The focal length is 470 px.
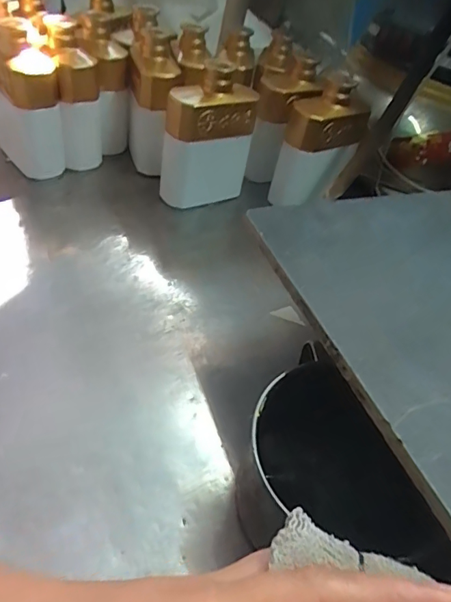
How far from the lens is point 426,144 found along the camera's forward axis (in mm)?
646

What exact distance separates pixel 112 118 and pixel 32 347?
0.997ft

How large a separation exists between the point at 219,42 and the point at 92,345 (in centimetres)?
53.9

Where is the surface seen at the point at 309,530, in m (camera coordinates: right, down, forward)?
(0.032, 0.088, 0.180)

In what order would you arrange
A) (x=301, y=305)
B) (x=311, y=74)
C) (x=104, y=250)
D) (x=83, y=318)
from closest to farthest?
(x=301, y=305) → (x=83, y=318) → (x=104, y=250) → (x=311, y=74)

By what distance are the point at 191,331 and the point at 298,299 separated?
14.6cm

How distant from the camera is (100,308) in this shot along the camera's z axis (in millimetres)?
453

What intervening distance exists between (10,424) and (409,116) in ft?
2.17

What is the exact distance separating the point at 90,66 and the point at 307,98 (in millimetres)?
249

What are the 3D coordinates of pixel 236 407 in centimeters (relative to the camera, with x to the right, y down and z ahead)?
(0.9, 9.3, 41.4)

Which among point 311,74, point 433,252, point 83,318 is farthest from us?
point 311,74

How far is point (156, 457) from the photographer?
364mm

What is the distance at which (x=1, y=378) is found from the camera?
38.6 cm

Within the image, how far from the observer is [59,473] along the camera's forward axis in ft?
1.14

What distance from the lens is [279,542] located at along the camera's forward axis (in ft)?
0.57

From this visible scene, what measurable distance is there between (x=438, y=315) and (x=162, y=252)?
316 mm

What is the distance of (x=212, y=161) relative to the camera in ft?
1.84

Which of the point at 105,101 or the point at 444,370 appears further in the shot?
the point at 105,101

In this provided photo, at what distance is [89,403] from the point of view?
15.13 inches

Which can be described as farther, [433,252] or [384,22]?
[384,22]

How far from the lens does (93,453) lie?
0.36 m

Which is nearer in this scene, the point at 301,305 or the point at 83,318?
the point at 301,305

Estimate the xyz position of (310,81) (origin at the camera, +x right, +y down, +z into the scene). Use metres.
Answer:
(0.106, -0.273, 0.585)
